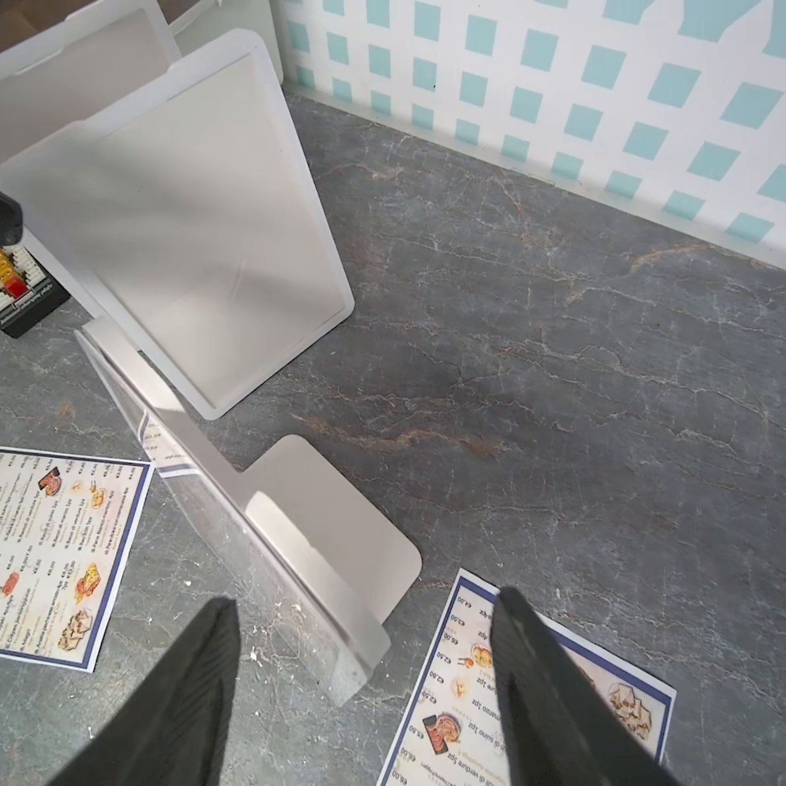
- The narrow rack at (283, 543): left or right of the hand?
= left
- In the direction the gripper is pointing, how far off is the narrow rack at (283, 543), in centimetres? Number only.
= 4.2
